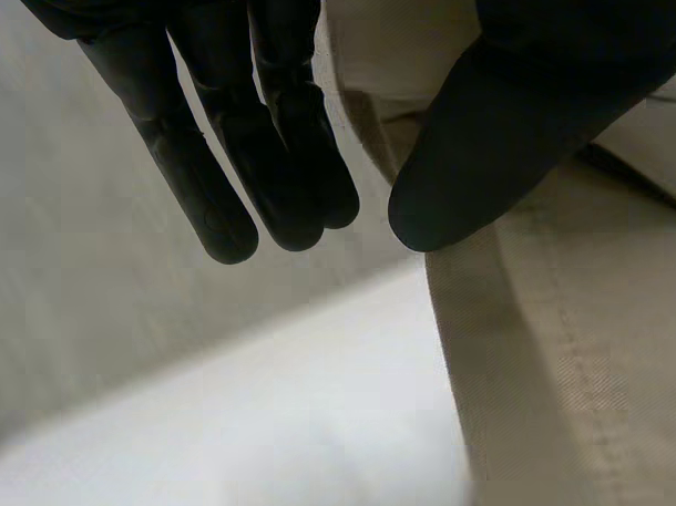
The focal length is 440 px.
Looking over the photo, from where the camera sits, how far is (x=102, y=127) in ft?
1.94

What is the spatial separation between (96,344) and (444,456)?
552 millimetres

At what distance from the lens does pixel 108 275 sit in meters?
0.63

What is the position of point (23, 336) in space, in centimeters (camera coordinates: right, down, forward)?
(-43.8, 11.6, 60.8)

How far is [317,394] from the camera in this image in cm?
40.5

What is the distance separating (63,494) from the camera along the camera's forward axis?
39.2 centimetres

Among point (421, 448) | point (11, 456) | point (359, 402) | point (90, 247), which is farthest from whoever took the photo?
point (90, 247)

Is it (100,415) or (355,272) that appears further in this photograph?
(355,272)

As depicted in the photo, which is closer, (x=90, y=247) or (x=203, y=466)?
(x=203, y=466)

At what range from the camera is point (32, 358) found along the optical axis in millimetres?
617

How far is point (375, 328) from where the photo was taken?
0.49 meters

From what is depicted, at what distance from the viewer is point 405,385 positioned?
372mm

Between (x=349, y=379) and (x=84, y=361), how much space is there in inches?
17.57

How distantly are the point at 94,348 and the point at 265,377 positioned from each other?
326 mm

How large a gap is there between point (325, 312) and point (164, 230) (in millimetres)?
269

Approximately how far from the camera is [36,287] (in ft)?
1.97

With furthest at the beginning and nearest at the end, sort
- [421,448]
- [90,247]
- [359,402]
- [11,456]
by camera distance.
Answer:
[90,247] → [11,456] → [359,402] → [421,448]

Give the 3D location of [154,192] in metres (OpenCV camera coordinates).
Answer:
(-0.263, -0.087, 0.627)

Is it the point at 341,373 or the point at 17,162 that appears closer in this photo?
the point at 341,373

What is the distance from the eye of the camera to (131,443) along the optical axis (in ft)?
1.43

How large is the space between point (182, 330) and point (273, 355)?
230 mm

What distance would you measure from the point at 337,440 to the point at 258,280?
0.40 meters

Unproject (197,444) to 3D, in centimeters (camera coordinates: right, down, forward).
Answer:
(-12.7, 17.4, 39.4)
